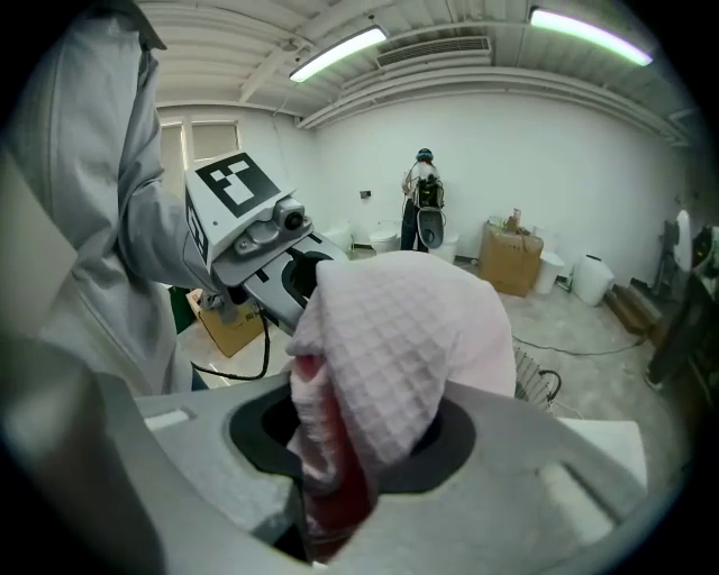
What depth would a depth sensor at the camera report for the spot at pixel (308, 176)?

9.4 feet.

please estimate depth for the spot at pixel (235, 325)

3.9 feet.

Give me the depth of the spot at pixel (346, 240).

9.6 feet.

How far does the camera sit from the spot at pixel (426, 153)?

5.6 feet.

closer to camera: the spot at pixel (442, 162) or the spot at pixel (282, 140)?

The spot at pixel (442, 162).

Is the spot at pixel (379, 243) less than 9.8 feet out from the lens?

Yes.

